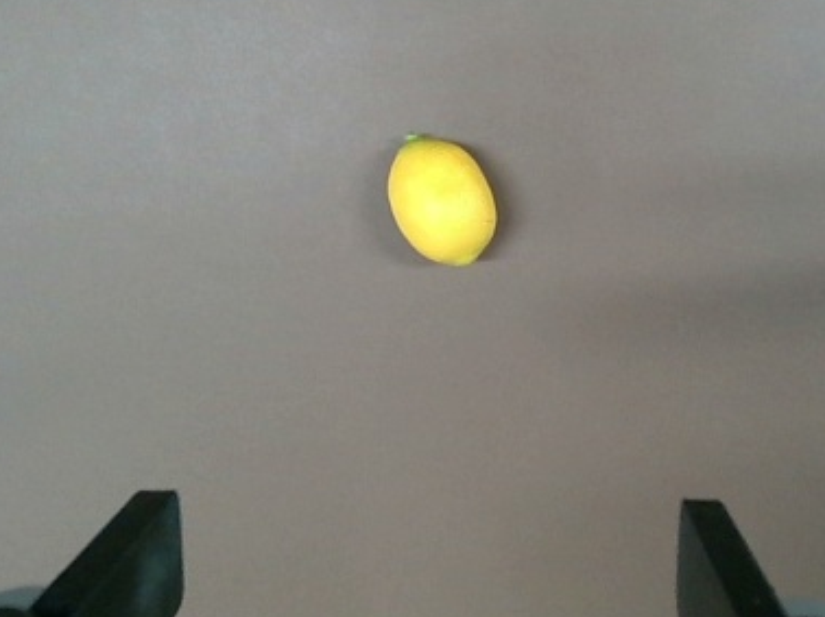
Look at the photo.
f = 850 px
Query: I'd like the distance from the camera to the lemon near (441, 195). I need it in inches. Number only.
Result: 20.8
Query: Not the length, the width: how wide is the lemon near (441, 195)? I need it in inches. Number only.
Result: 2.6
